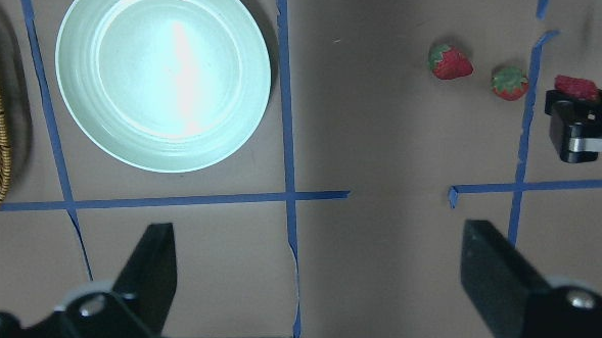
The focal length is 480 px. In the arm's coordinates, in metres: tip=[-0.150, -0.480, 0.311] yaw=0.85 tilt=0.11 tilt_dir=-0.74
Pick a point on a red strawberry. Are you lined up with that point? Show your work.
Red strawberry: pixel (449, 62)
Spot straight below the gripper: (302, 55)
Gap right in the image ≈ 0.130 m
Gap up in the image ≈ -0.003 m
Image right, in the arm's axes = (cos(yaw), sin(yaw)) = (cos(0.85), sin(0.85)) = (0.660, 0.751)
Image up, in the arm's axes = (-sin(yaw), cos(yaw)) = (-0.751, 0.660)
Move = gap right * image right + gap up * image up = 0.130 * (0.660, 0.751) + (-0.003) * (-0.751, 0.660) = (0.088, 0.096) m
New position = tip + move = (-0.150, -0.480) + (0.088, 0.096) = (-0.062, -0.384) m
Length of the move = sqrt(0.088^2 + 0.096^2) = 0.130 m
Lined up (within 0.02 m)? 0.130 >= 0.02, so no
